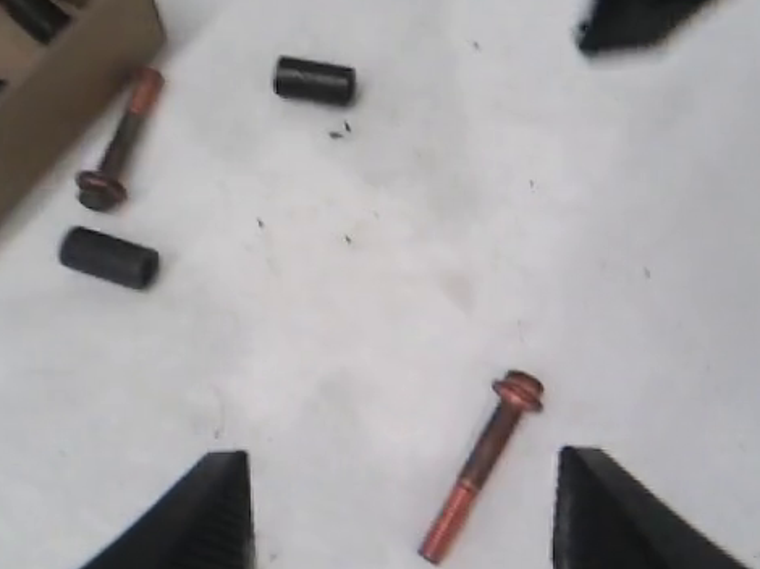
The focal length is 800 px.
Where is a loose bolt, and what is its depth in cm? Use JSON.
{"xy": [482, 463], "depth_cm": 27.9}
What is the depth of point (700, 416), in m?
0.294
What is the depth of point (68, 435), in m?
0.291
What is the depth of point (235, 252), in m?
0.324
